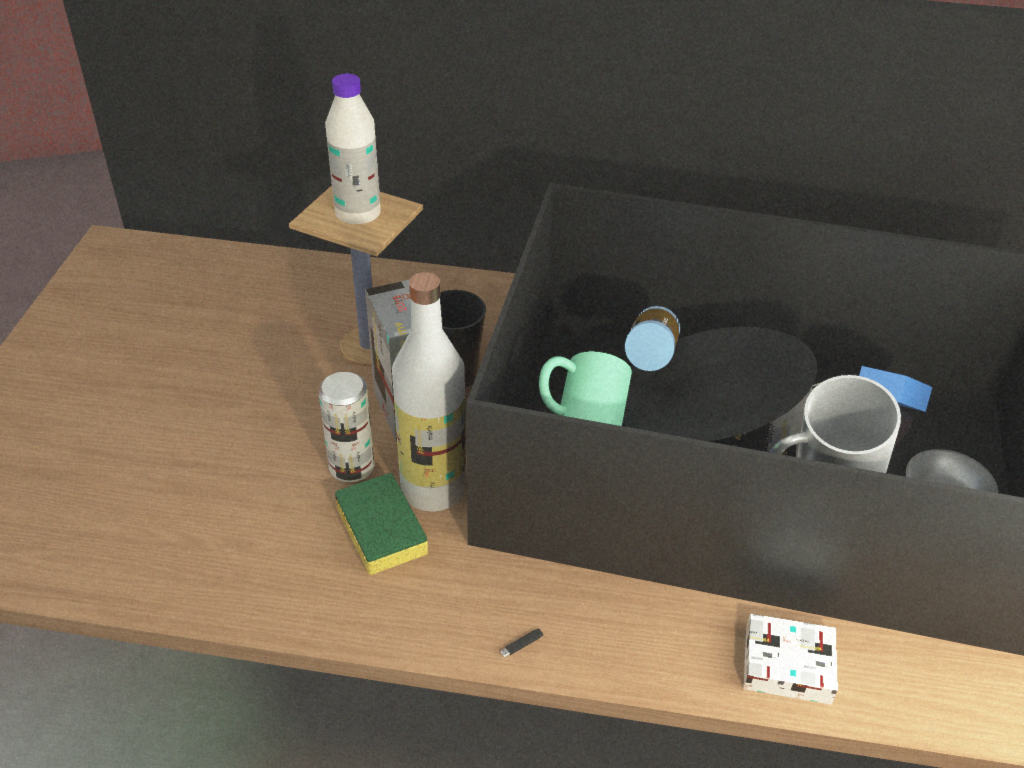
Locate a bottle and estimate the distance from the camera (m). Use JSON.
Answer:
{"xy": [652, 338], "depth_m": 1.193}

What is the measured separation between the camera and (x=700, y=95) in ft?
4.759

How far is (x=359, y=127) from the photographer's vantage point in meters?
1.207

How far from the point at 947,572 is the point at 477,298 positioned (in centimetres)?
62.0

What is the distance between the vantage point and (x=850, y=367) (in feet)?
4.673

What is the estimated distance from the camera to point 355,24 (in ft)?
4.789

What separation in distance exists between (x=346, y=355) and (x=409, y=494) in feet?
0.869

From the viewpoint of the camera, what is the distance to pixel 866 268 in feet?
4.327

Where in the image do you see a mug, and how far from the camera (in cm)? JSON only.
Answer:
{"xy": [847, 424], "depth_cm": 114.3}

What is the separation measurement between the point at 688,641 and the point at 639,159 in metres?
0.704

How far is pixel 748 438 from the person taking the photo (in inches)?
51.10

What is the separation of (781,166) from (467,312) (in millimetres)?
490

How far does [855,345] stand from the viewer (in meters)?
1.399

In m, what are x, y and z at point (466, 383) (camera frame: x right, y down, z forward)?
(-0.058, -0.001, 1.392)

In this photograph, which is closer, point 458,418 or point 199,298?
point 458,418

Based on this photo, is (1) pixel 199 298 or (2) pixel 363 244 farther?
(1) pixel 199 298

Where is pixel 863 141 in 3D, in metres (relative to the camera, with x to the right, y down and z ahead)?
(0.468, -0.323, 1.458)

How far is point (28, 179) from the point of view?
10.617 ft

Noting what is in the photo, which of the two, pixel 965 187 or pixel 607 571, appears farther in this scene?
pixel 965 187
